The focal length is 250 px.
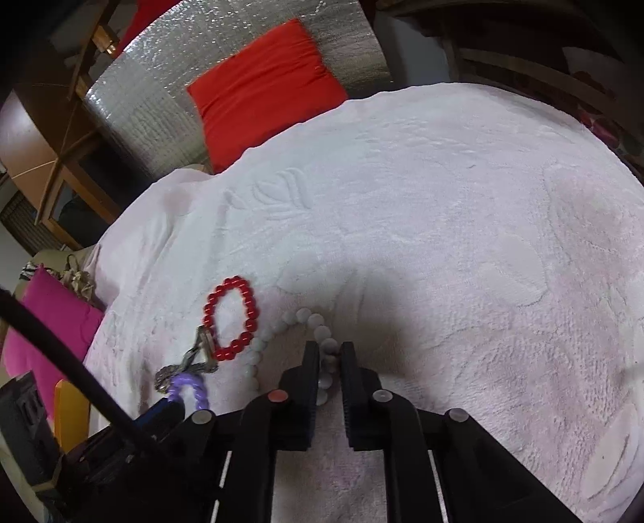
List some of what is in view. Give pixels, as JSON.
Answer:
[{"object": "white bracelet", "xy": [282, 328]}]

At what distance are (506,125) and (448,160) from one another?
0.408ft

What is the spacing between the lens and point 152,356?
0.21 metres

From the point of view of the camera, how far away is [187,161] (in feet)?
2.68

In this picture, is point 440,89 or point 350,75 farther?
point 350,75

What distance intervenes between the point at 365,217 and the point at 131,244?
536 millimetres

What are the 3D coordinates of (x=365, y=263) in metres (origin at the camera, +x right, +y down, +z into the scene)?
(0.029, 0.001, 0.165)

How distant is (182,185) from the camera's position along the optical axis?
0.48 meters

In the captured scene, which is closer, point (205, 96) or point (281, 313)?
point (281, 313)

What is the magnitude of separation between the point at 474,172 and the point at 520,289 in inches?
4.55

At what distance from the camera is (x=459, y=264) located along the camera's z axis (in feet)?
0.45

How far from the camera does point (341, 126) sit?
349mm

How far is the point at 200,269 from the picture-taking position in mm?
256

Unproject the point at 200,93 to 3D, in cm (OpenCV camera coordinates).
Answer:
(-38.2, -54.4, 58.4)

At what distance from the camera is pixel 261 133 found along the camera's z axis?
1.787 feet

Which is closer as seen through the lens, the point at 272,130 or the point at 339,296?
the point at 339,296

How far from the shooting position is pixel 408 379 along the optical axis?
0.364 ft

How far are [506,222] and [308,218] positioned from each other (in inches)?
6.41
